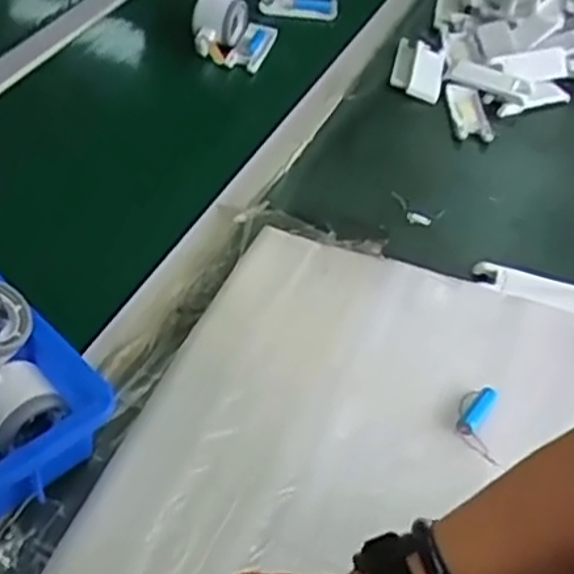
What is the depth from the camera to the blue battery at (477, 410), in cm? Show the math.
Edge pixels: (491, 386), (463, 433)
True size across the line of sight ~ 4.3 cm
Apparent size = sqrt((491 - 463)**2 + (433 - 386)**2) = 55 px
Focal length ~ 810 px
Distance = focal length * true size / apparent size = 810 * 4.3 / 55 = 63.3 cm
